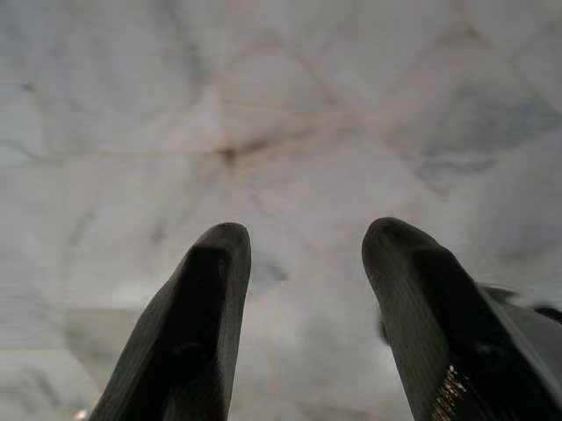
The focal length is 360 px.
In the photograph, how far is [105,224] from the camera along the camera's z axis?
0.798 metres

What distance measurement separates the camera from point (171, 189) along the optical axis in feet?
2.575

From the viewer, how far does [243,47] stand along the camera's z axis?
0.798 metres

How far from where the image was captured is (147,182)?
0.792 m

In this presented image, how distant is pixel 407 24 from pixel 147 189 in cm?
69.7

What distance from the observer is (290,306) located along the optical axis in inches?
27.50

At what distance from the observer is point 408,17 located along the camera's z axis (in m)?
0.811

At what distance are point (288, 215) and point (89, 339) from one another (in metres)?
0.536

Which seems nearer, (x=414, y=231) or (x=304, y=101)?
(x=414, y=231)

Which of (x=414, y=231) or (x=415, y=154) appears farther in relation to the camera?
(x=415, y=154)

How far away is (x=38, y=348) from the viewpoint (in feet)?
2.669

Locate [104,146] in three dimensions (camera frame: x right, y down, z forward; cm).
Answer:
(-40.8, -14.2, 80.3)

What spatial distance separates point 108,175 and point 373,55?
65.8cm

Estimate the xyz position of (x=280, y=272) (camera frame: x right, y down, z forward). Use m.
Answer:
(-0.009, 0.124, 0.705)

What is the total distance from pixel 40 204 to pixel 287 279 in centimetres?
59.8

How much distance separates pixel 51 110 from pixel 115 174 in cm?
21.8

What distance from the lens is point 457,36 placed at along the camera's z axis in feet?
2.655

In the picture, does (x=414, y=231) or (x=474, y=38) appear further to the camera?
(x=474, y=38)

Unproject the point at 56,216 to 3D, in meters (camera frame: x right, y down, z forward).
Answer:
(-0.523, 0.016, 0.811)

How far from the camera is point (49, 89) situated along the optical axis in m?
0.819

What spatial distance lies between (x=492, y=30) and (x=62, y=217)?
1068 mm
